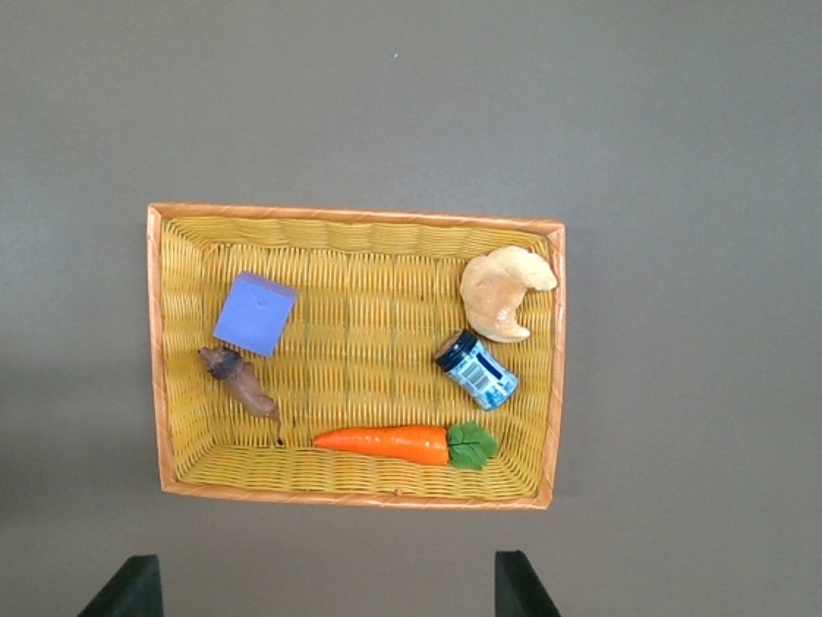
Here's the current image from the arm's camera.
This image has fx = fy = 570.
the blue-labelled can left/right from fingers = Right by 10.8 cm
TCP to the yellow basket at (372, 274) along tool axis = 43.9 cm
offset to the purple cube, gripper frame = Left by 8.9 cm / up by 6.3 cm / forward by 38.1 cm
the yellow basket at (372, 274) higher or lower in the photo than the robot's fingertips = Higher
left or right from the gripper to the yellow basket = Right
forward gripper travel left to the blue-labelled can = 39.7 cm
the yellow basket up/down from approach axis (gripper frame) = Up by 9.2 cm
